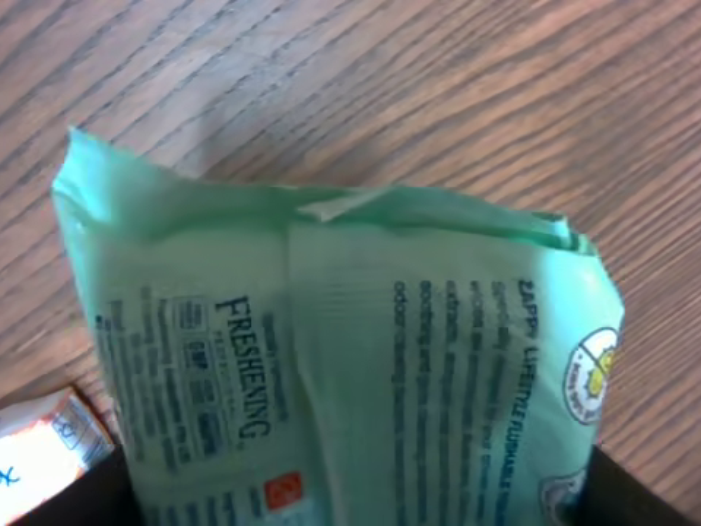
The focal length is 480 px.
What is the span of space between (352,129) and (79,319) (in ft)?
0.37

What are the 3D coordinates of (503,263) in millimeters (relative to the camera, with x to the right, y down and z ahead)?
(20, 0, 62)

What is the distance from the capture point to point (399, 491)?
62 millimetres

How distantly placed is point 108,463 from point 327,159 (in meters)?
0.12

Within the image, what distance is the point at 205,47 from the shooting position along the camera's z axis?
14.8 cm

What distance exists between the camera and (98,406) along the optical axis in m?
0.17

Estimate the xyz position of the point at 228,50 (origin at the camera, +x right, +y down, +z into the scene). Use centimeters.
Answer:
(-3.9, -6.7, 15.0)

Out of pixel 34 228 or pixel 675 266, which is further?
pixel 675 266

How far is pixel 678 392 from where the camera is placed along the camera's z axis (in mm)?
209

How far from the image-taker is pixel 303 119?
0.16 meters

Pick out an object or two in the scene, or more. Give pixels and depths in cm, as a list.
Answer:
- packet [345, 351]: 6.0 cm

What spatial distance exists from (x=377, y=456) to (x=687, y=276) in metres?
0.19

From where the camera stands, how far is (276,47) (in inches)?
5.98

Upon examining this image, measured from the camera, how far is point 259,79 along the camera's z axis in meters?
0.15

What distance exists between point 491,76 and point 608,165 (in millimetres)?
58

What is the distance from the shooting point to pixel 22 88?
142 millimetres

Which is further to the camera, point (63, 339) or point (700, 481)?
point (700, 481)

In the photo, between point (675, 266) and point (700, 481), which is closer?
point (675, 266)
